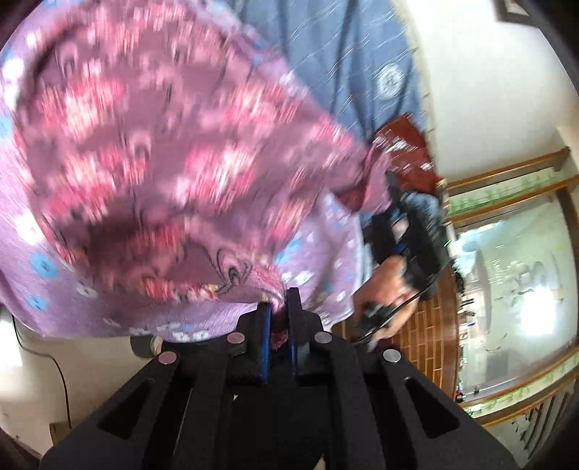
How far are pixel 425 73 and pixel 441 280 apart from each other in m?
1.129

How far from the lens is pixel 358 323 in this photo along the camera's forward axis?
0.245 m

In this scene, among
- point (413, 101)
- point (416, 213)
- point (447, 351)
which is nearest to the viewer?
point (416, 213)

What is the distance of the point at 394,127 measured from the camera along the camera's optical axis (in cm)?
64.4

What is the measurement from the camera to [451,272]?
1017mm

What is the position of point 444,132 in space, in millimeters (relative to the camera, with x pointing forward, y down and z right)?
(1011, -662, 1058)

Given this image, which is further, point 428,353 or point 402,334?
point 402,334

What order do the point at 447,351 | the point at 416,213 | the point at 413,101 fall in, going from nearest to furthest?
the point at 416,213, the point at 413,101, the point at 447,351

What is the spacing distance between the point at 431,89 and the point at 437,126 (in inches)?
11.99

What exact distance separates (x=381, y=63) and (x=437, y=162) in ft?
3.970

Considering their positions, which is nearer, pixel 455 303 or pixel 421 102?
pixel 421 102

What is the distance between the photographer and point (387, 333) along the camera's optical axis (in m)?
0.250

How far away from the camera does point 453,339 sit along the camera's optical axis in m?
0.852

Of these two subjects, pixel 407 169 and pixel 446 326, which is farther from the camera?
pixel 446 326

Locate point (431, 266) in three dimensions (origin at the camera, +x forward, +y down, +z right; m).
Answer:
(0.241, 0.039, 0.202)

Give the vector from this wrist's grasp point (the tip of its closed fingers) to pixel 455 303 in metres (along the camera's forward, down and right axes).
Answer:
(0.800, 0.350, 1.016)

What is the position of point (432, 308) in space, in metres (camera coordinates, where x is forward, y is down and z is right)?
(1.011, 0.420, 0.892)

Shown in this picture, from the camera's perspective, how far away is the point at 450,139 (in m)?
1.054

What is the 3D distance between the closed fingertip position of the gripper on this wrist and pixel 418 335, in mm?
1304

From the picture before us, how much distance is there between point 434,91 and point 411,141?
54.1cm

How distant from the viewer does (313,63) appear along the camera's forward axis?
43.6cm

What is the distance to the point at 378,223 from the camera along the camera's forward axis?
0.995 feet

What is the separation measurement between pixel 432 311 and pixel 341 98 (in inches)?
46.86

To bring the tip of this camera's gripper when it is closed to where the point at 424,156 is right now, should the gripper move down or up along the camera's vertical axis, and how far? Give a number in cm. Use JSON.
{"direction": "up", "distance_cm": 32.7}

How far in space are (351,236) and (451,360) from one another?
108.7 cm

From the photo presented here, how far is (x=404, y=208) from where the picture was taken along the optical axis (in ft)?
0.808
